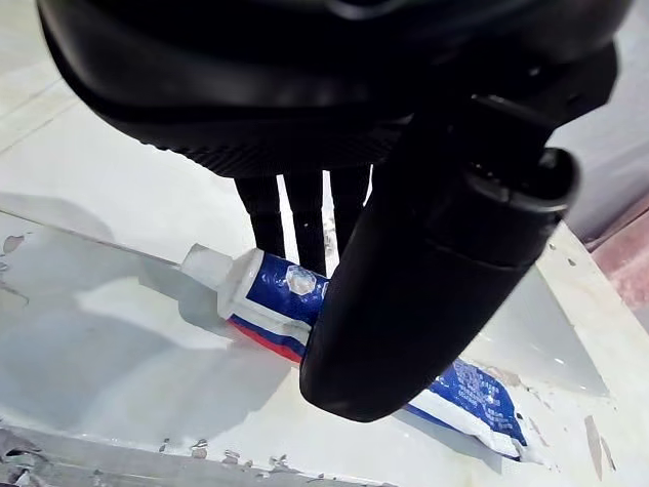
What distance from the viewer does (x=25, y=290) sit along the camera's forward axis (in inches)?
5.17

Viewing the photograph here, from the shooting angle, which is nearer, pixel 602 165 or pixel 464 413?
pixel 464 413

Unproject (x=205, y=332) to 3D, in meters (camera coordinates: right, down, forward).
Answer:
(-0.058, 0.044, 0.152)

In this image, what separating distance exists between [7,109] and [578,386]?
491 millimetres

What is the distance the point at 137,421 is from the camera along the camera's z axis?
11.8 centimetres

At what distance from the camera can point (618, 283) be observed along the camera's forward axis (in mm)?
634

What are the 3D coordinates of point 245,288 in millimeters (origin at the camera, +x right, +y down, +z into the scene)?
(-33, 19, 132)

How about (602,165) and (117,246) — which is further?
(602,165)

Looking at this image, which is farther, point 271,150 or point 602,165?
point 602,165

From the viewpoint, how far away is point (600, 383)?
296 mm

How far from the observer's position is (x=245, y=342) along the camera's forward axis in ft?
0.514

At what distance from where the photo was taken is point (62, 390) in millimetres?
114

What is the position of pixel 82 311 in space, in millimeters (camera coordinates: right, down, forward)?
(-103, 29, 135)

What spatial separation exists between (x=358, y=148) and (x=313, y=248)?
0.078m

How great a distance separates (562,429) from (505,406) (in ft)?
0.339

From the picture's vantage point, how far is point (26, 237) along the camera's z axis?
5.81 inches

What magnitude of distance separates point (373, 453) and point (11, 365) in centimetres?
15.5

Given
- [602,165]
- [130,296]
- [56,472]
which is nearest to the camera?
[56,472]

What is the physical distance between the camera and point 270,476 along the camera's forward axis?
12.7 centimetres

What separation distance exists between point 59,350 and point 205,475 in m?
0.075

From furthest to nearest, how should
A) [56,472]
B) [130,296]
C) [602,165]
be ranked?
[602,165] > [130,296] > [56,472]

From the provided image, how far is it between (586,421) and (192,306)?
1.069ft

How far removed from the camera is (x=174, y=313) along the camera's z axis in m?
0.152
